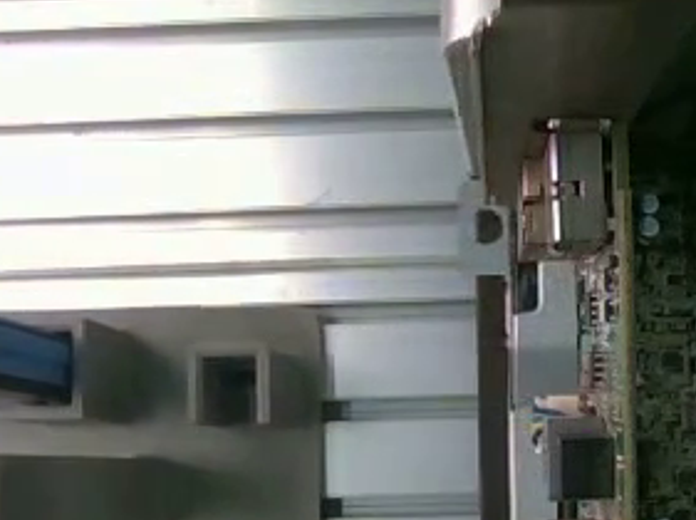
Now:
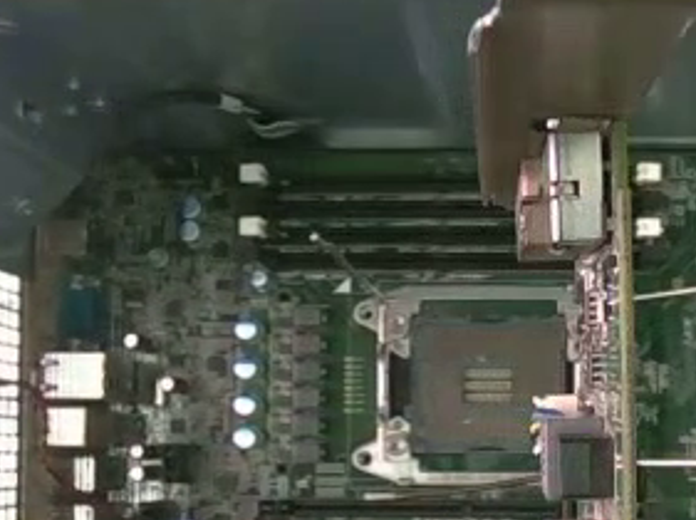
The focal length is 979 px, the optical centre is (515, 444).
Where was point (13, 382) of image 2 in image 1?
hidden
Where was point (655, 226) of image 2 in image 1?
out of view
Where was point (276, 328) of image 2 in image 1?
out of view
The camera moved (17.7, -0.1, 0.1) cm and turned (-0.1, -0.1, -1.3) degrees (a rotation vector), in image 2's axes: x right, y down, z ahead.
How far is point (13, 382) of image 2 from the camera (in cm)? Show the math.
Same point in image 1: hidden, so can't triangulate
Depth ≈ 33.3 cm
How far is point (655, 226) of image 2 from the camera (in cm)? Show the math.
Same point in image 1: out of view, so can't triangulate
Depth ≈ 35.6 cm
